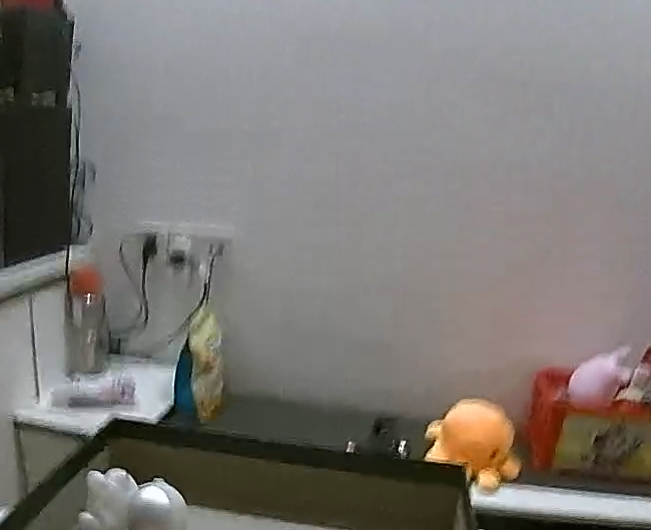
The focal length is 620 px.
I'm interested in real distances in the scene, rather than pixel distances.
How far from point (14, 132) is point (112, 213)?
1.148ft

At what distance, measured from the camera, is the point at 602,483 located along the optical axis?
1.100m

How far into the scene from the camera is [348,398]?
141.1 centimetres

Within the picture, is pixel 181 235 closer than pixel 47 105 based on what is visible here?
No

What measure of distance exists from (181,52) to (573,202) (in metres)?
0.936

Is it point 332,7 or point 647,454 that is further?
point 332,7

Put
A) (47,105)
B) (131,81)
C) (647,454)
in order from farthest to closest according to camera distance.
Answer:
1. (131,81)
2. (47,105)
3. (647,454)

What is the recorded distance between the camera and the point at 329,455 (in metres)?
0.429

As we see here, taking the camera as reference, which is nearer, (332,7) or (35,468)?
(35,468)

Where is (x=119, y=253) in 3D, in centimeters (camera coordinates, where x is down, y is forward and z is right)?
(-3.6, 143.8, -49.5)

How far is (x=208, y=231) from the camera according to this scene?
1406mm

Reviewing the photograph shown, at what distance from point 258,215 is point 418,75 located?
0.469m

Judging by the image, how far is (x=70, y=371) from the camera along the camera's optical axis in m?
1.355

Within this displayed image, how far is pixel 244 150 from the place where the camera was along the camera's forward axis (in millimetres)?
1366

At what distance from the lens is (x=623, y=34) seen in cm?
119.5

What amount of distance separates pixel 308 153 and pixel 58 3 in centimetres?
69.0

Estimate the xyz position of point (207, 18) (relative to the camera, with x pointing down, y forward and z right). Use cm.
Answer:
(-57.7, 133.2, -26.4)

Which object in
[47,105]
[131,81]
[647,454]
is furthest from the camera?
[131,81]

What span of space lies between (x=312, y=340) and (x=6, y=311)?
67.9 cm

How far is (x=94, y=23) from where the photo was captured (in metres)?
1.377

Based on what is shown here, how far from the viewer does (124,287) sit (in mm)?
1444

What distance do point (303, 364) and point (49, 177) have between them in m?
0.730

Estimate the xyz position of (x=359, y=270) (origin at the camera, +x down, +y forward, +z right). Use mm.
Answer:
(11, 1364, 74)
